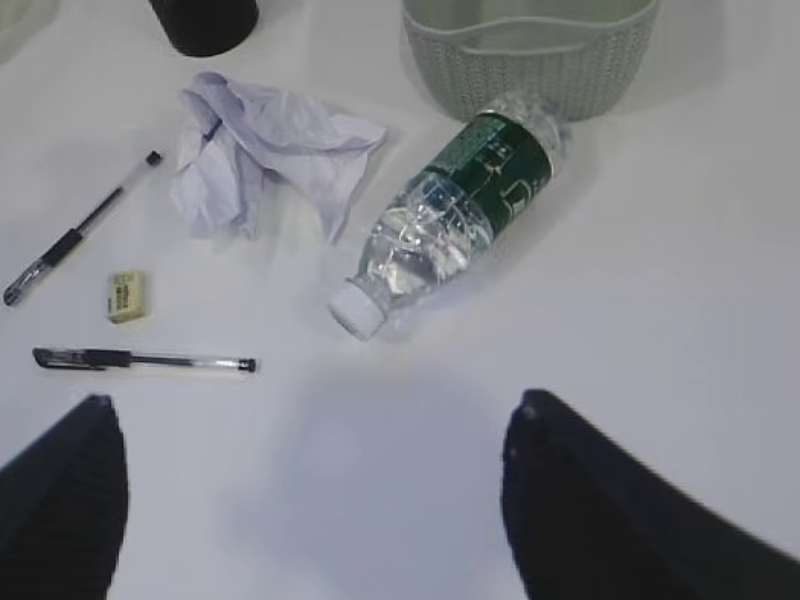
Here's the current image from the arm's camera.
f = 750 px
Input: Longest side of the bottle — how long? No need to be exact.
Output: about 175 millimetres
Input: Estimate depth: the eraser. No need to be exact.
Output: about 487 millimetres
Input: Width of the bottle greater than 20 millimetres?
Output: yep
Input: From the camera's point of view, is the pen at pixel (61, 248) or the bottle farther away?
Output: the pen
